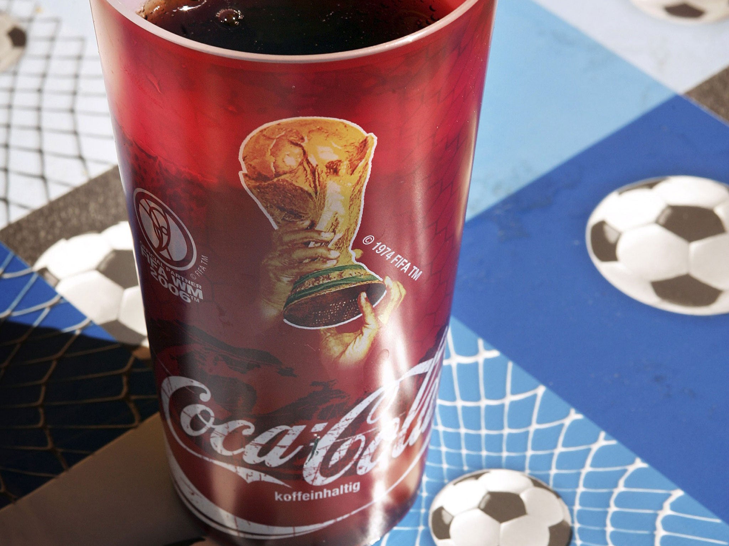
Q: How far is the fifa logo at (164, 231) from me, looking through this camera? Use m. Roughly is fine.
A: It's 0.29m away.
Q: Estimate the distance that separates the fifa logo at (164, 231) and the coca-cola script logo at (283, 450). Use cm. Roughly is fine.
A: ~7cm
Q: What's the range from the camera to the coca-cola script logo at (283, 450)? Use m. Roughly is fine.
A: Estimated at 0.32m.
